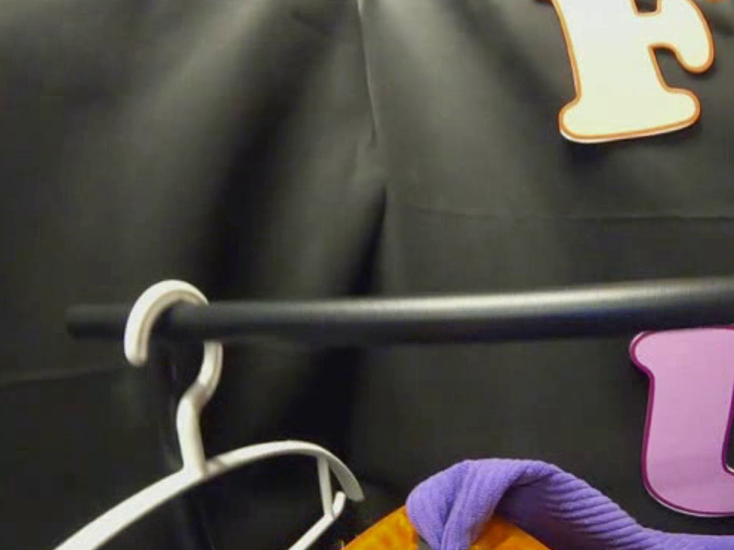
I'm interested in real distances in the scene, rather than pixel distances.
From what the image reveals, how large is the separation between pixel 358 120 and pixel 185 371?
0.46 metres

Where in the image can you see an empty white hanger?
[162,547]

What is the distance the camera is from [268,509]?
39.7 centimetres

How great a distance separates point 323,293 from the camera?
18.30 inches

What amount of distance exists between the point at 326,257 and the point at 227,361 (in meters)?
0.16

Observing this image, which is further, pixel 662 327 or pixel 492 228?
pixel 492 228

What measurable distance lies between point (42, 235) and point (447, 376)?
1.410ft

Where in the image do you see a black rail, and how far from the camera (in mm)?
[561, 308], 128 mm

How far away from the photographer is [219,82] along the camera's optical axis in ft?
1.30

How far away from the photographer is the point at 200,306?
17.0 cm

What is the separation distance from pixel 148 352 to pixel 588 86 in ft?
1.83

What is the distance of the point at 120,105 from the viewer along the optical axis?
0.31m

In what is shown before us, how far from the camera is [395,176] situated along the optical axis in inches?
22.46

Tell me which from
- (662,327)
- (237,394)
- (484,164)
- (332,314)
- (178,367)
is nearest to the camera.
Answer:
(662,327)

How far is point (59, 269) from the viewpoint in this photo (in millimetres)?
261

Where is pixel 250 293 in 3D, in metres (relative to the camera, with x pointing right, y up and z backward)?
(-0.102, -0.018, -0.405)

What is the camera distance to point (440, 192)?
550 mm

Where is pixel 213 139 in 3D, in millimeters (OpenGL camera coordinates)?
(-137, 132, -384)
